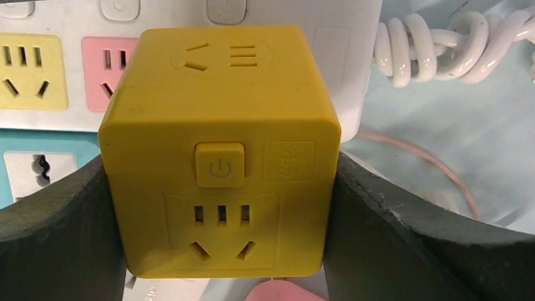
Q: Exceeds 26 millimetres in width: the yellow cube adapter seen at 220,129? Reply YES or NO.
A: YES.
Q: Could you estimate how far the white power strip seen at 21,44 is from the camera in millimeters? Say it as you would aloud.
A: One hundred sixty-seven millimetres.
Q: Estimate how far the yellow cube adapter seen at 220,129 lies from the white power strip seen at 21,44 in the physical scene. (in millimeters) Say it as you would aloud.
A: One hundred eleven millimetres.
